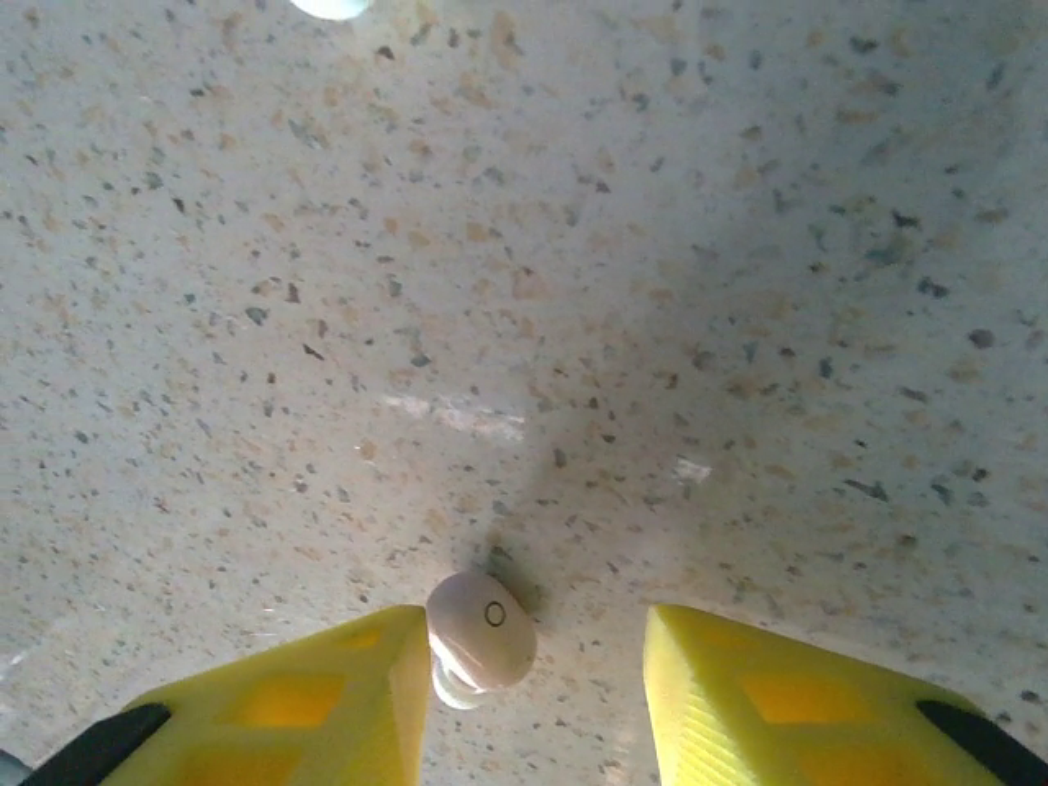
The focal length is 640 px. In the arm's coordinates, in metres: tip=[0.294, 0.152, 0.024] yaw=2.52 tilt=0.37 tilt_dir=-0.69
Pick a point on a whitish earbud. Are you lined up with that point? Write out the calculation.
Whitish earbud: at (482, 634)
Spot straight below the gripper: (570, 568)
Error right in the image ≈ -0.010 m
Error up in the image ≈ -0.006 m
Image right, in the arm's axes = (cos(yaw), sin(yaw)) = (cos(2.52), sin(2.52)) = (-0.813, 0.582)
Image up, in the arm's axes = (-sin(yaw), cos(yaw)) = (-0.582, -0.813)
Move = error right × image right + error up × image up = -0.010 × (-0.813, 0.582) + (-0.006) × (-0.582, -0.813) = (0.012, -0.001) m
Goal = tip + move = (0.294, 0.152) + (0.012, -0.001) = (0.306, 0.151) m
Length of the move = √(0.012² + (-0.001)²) = 0.012 m
Lined up (within 0.02 m)? 0.012 < 0.02, so yes
